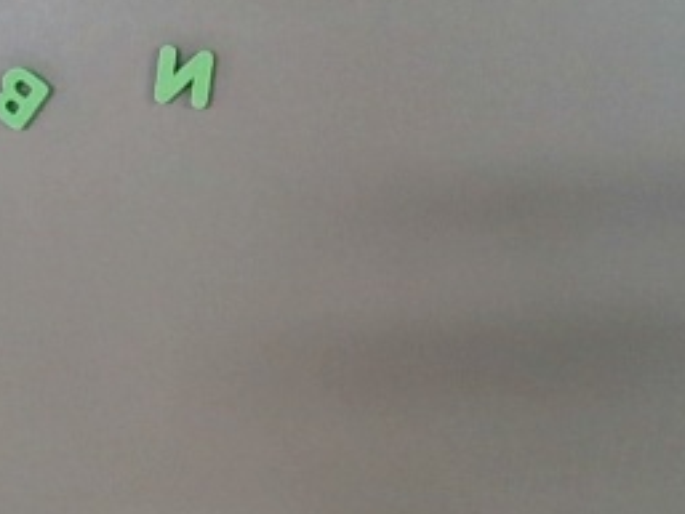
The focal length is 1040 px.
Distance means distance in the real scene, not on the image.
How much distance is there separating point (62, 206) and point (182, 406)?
0.137 meters

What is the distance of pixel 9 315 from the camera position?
1.911 ft

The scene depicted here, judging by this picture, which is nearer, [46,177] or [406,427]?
[46,177]

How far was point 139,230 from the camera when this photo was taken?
0.581m

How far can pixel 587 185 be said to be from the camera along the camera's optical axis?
0.602 meters

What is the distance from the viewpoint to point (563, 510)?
0.638 metres

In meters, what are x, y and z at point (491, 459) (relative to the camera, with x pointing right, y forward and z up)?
(0.086, 0.628, -0.120)

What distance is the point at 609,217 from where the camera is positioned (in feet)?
1.990

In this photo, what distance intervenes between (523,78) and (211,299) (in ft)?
0.700

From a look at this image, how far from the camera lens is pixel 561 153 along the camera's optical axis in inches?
23.51

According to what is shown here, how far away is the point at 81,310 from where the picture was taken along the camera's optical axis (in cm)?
58.6

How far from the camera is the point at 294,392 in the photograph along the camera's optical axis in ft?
1.995

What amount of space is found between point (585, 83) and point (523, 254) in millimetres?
100

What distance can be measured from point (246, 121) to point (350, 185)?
0.069m

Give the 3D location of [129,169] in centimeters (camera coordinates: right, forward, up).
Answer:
(-12.1, 57.4, 5.0)

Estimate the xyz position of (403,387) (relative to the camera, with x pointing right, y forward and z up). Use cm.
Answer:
(3.4, 61.4, -7.6)

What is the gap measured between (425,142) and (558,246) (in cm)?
9.7

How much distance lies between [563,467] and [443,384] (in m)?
0.089

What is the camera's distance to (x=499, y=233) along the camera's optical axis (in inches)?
23.71

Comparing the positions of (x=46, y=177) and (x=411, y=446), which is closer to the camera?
(x=46, y=177)
